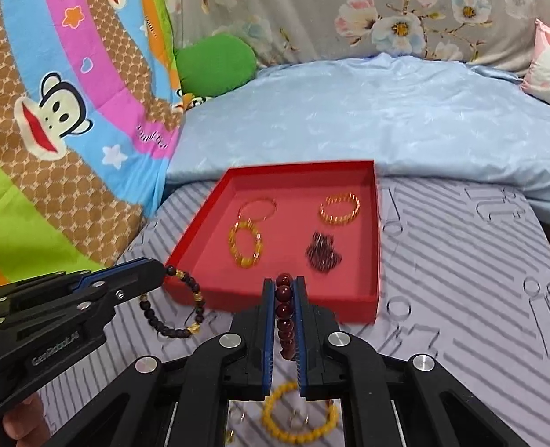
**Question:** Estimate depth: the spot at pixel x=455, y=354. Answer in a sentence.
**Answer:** The spot at pixel x=455, y=354 appears at a camera distance of 19.3cm.

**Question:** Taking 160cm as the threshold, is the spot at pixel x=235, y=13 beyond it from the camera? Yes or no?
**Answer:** No

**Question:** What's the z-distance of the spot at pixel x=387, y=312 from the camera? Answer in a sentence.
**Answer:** The spot at pixel x=387, y=312 sits 25.0cm from the camera.

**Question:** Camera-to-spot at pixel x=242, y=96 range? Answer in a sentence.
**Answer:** The depth of the spot at pixel x=242, y=96 is 84.6cm.

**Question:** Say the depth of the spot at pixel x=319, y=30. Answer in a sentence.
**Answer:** In this image, the depth of the spot at pixel x=319, y=30 is roughly 88.6cm.

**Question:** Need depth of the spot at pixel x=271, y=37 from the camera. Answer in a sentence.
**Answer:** The depth of the spot at pixel x=271, y=37 is 95.3cm.

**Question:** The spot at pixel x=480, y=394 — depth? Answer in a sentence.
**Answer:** Looking through the camera, the spot at pixel x=480, y=394 is about 15.4cm away.

